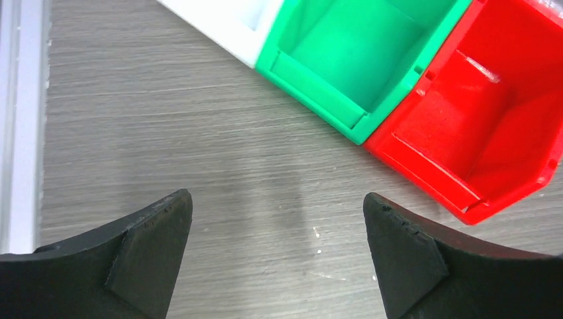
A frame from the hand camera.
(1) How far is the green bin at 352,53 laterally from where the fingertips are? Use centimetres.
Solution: right by 7.7
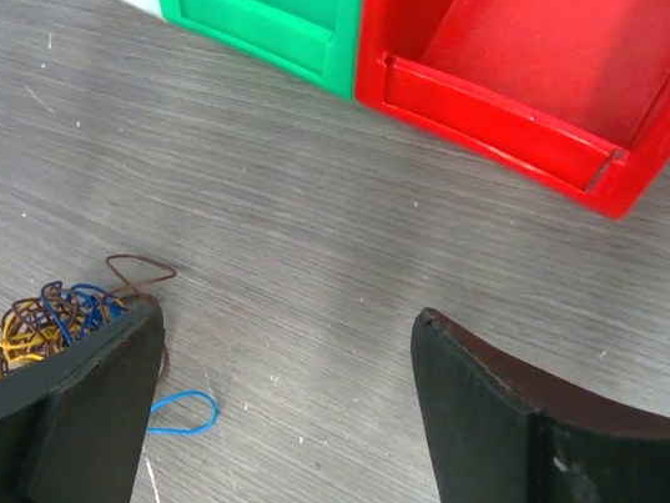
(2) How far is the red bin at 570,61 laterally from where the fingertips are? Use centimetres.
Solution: right by 12.5
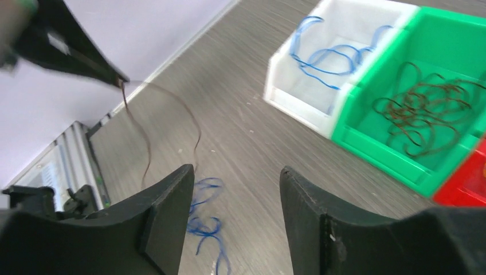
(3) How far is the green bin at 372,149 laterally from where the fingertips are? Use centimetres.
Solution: right by 15.5
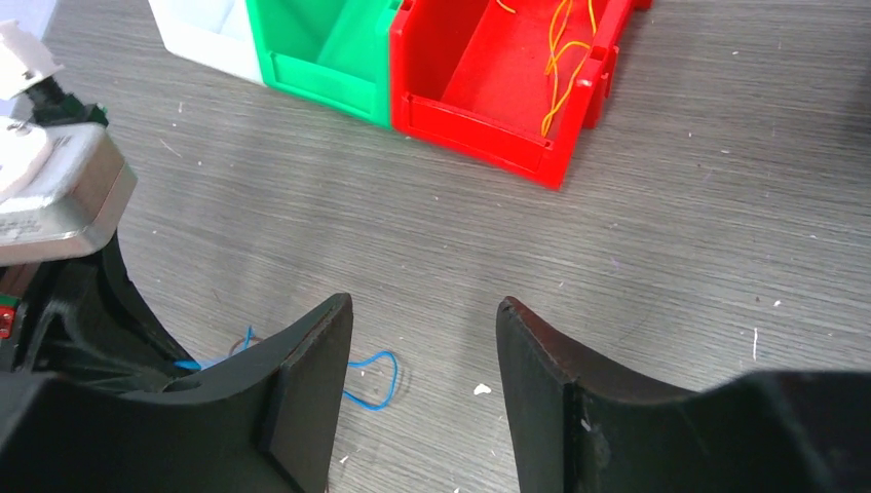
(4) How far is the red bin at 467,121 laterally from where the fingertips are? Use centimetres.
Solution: right by 2.6
